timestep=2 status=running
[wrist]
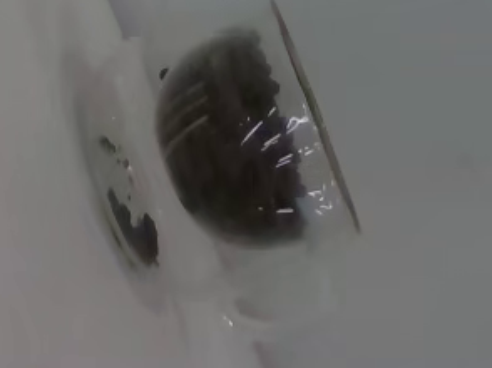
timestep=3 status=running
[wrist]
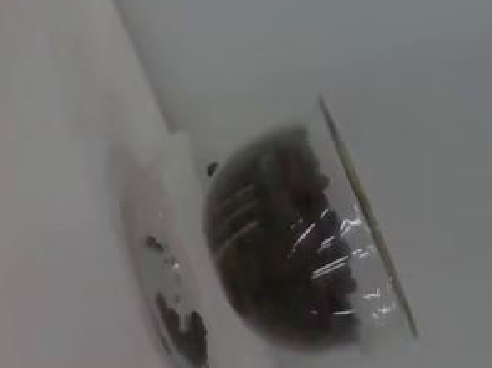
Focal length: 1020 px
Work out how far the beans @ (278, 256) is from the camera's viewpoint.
~32.0 centimetres
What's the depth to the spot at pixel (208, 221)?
~32.6 centimetres
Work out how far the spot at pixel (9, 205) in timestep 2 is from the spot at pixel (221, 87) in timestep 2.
~10.3 centimetres
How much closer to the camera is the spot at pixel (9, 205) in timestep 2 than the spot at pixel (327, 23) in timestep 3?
29.6 centimetres
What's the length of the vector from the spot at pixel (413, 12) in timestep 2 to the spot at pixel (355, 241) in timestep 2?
~14.1 centimetres
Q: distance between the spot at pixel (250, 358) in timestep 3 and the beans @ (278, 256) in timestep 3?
~4.5 centimetres
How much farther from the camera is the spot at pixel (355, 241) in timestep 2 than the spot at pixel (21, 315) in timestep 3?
40.1 centimetres
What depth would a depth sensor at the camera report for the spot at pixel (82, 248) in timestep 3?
~27.8 centimetres
